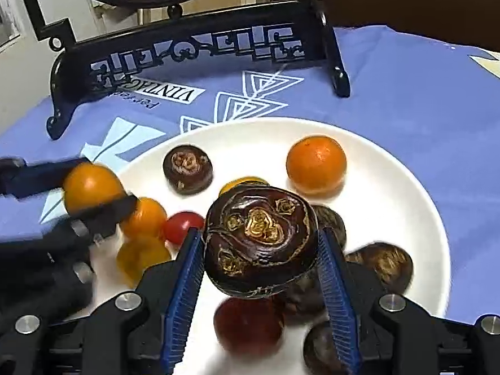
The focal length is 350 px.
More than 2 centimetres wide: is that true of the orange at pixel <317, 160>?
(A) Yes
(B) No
(A)
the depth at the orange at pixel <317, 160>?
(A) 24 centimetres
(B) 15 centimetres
(A)
